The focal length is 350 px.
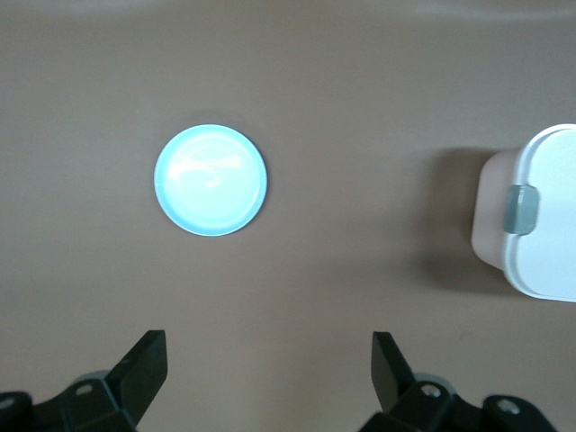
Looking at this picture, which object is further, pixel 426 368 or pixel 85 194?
pixel 426 368

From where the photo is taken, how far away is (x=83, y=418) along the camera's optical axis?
0.092 m

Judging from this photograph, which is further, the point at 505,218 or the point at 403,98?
the point at 403,98

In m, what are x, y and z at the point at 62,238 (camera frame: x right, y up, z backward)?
(-0.399, -0.033, -0.605)

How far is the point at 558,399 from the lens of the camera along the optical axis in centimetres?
65.2

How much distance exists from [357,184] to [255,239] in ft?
0.668

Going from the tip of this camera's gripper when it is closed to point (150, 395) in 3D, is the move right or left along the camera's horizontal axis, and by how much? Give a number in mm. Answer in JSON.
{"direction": "left", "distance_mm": 44}

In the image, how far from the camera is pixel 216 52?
58.2 centimetres

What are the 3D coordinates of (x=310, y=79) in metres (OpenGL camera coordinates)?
(0.032, 0.237, -0.589)

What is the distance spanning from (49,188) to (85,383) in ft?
1.995

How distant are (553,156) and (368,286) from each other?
0.336m

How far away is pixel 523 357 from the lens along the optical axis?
643mm

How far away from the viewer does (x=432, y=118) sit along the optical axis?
0.599m

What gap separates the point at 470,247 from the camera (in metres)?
0.621

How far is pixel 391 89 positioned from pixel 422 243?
0.273 meters

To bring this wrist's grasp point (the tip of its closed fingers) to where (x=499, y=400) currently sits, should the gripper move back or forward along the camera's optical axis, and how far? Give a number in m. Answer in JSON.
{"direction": "back", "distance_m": 0.065}

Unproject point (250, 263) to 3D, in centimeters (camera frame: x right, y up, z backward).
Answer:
(-7.1, -7.6, -61.6)

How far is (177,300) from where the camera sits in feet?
2.031

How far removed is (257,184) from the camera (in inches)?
23.31

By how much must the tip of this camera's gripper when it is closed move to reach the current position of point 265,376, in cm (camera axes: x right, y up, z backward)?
(-3.5, -22.5, -47.1)

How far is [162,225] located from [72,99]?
259 millimetres

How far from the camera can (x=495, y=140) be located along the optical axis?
0.605 m

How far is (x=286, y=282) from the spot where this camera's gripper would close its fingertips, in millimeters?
458

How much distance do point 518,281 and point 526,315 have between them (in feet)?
0.725
